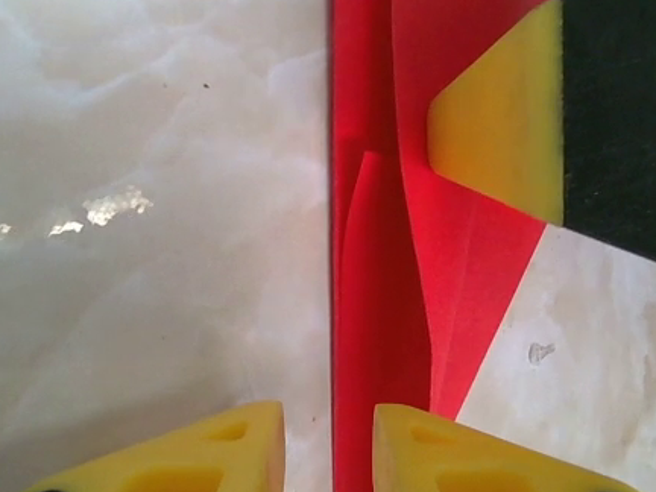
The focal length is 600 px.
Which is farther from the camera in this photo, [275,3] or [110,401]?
[275,3]

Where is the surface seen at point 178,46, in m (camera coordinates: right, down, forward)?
(-0.025, -0.034, 0.099)

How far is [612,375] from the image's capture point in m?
0.20

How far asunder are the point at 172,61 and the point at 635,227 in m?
0.07

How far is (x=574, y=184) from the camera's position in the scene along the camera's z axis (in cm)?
7.7

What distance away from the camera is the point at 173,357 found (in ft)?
0.32

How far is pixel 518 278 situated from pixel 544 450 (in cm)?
5.0

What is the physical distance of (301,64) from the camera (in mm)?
116

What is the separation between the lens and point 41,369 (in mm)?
85

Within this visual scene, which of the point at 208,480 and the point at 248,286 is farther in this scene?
the point at 248,286

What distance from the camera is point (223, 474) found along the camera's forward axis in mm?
70

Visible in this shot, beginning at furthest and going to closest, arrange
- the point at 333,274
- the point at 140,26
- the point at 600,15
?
the point at 333,274
the point at 140,26
the point at 600,15

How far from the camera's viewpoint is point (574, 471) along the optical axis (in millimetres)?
70

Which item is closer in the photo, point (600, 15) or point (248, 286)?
point (600, 15)

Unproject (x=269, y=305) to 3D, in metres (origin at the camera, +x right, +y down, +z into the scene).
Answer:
(-0.011, 0.011, 0.110)

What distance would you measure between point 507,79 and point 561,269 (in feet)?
0.35

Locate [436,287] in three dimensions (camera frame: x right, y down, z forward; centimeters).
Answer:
(2.5, 0.9, 13.8)

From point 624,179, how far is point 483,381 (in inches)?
3.51

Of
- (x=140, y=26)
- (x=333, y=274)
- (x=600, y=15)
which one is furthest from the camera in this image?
(x=333, y=274)

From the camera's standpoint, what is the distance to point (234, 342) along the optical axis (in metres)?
0.10

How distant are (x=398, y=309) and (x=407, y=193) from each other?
0.082 feet

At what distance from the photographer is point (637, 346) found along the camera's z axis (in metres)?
0.21

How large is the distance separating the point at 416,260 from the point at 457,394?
0.04 m
